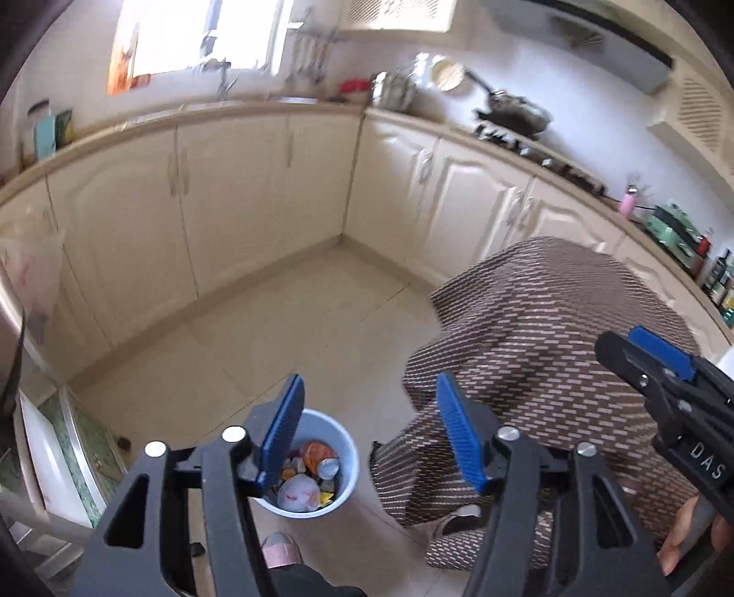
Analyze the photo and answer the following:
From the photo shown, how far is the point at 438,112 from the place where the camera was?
1.359 meters

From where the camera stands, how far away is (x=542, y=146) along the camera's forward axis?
2.757 ft

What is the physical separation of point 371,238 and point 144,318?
3.704 ft

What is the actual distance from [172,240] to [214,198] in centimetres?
20.3

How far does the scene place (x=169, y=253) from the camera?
30.48 inches

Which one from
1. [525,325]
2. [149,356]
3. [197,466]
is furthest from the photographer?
[149,356]

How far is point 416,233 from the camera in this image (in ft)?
4.139

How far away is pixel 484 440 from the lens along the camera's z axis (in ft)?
0.247

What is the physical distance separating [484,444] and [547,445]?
20.8 centimetres

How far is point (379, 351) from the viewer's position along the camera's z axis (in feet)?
3.548

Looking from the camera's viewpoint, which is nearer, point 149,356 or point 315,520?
point 315,520

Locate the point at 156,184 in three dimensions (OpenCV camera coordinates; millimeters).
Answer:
(-636, -364, 606)

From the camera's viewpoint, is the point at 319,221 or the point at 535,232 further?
the point at 319,221

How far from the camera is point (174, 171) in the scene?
632 millimetres

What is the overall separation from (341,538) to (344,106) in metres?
1.541

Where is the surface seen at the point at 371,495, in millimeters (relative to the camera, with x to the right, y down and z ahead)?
(5, 532, 670)

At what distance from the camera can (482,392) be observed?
29.1cm

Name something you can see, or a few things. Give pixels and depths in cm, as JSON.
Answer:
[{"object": "stove", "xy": [502, 138], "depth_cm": 100.7}, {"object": "pale blue trash bin", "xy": [352, 443], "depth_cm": 53.6}, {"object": "white crumpled wad", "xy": [301, 494], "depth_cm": 54.7}, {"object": "orange wrapper", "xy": [317, 452], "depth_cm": 62.5}]
